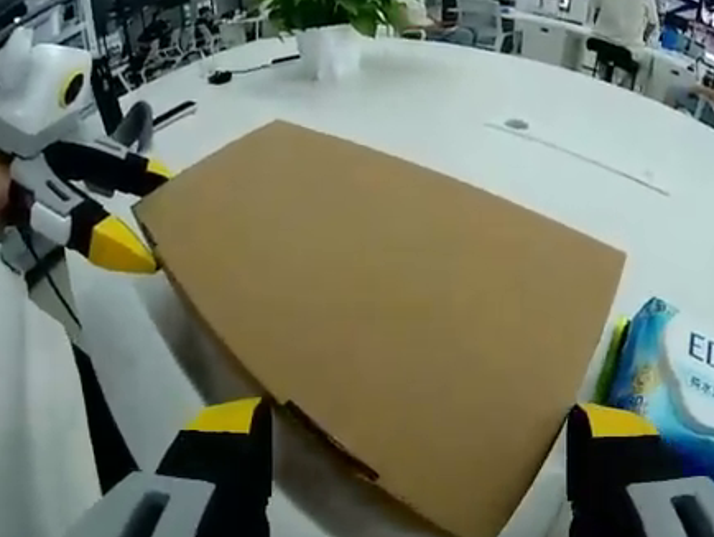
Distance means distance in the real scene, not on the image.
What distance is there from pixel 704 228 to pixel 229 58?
1.521 m

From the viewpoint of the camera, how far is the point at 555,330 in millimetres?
112

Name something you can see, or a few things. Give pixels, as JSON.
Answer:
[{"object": "glossy blue wipes pack", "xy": [703, 386]}]

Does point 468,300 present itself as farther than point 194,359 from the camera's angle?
No

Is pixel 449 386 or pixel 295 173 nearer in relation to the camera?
pixel 449 386

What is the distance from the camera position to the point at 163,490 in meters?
0.061

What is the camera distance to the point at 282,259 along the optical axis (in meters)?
0.158

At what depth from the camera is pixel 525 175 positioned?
356 millimetres

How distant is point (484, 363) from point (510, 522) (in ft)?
0.381

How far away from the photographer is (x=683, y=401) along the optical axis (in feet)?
0.343

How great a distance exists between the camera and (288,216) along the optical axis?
0.592 feet

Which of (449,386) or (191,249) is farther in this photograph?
(191,249)

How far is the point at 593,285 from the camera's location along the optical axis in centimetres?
12.2

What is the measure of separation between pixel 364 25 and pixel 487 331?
2.247 ft

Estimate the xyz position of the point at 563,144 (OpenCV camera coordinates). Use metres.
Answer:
(0.288, -0.177, 0.406)

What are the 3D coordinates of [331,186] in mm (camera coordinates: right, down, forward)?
(-15, -46, 195)

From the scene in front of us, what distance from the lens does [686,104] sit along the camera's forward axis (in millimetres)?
1358

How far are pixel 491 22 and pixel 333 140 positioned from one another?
3.245 meters
